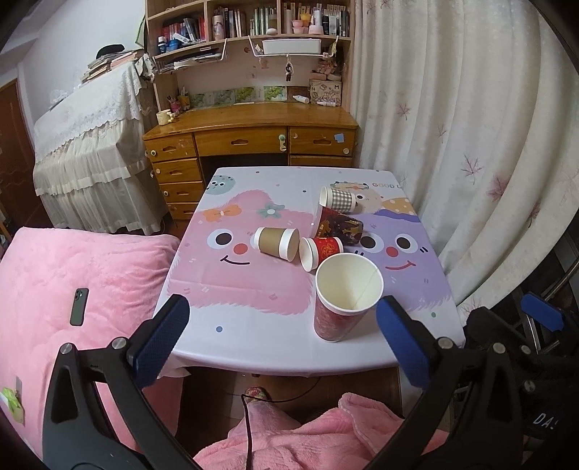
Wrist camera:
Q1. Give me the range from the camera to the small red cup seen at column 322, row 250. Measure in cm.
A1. 52.5 centimetres

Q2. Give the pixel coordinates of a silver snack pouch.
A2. not in this picture

